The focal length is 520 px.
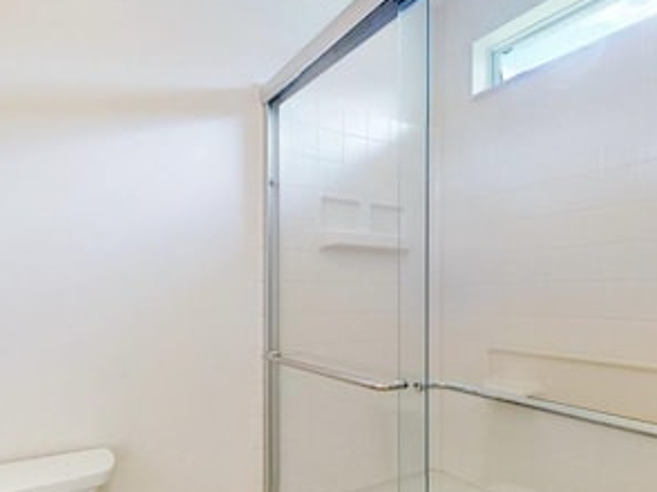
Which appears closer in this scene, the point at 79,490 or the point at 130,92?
the point at 79,490

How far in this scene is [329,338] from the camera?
154 cm

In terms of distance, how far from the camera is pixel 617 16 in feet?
4.48

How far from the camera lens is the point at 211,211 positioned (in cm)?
160

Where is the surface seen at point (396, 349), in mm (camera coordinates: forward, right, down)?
(1419, 202, 302)

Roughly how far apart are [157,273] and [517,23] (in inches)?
52.1

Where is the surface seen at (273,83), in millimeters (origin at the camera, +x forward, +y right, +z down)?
(1631, -148, -473)

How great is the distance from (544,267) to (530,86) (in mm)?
560

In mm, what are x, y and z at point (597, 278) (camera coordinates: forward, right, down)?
(1351, 747, 97)

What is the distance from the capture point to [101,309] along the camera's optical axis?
1424 millimetres

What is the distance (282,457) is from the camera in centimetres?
159

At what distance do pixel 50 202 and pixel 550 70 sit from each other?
1431mm

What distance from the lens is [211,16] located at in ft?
5.40

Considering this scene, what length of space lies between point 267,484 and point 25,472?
0.67 meters

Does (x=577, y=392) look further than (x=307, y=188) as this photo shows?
No

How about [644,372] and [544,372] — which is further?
[544,372]

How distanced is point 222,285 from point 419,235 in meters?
0.61

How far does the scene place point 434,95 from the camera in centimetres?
189

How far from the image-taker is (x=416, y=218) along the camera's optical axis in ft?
4.88

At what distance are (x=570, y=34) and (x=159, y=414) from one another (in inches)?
63.4

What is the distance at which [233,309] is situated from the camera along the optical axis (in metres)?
1.60
